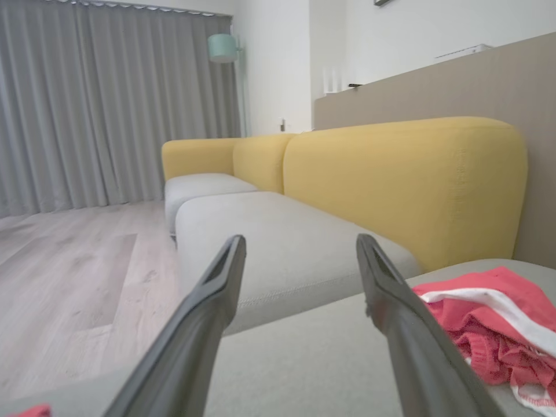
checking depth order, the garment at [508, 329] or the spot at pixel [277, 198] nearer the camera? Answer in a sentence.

The garment at [508, 329] and the spot at pixel [277, 198] differ in depth, and the closer of them is the garment at [508, 329].

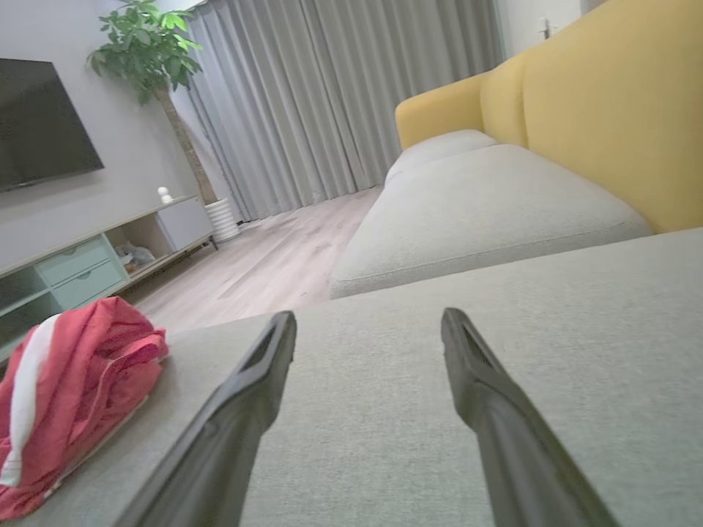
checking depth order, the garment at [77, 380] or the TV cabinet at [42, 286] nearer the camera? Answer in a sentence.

The garment at [77, 380] and the TV cabinet at [42, 286] differ in depth, and the closer of them is the garment.

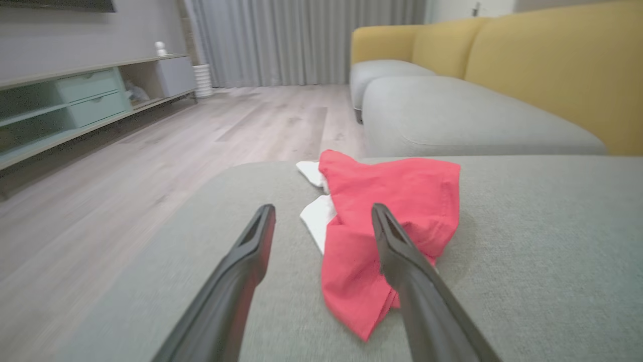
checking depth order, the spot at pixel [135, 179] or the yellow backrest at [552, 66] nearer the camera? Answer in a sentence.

The spot at pixel [135, 179] and the yellow backrest at [552, 66] differ in depth, and the closer of them is the yellow backrest at [552, 66].

